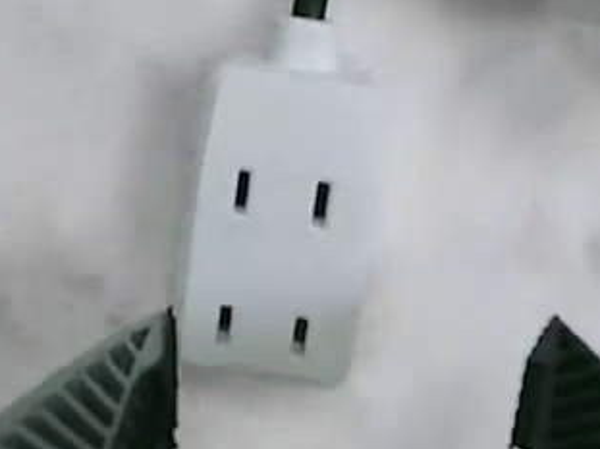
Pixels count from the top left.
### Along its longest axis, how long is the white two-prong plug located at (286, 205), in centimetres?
around 5.9 centimetres

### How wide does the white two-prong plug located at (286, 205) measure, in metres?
Roughly 0.029 metres.

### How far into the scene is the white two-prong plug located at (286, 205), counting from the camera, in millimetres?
It's 140 millimetres away.

